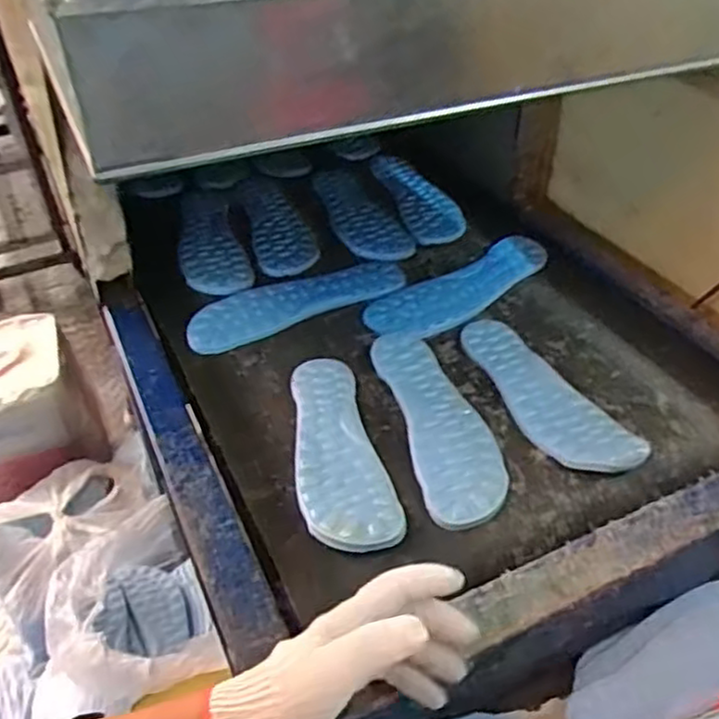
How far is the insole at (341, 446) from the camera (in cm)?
63.1
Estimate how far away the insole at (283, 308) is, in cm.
81.7
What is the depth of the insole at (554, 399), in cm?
69.1
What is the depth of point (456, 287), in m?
0.82
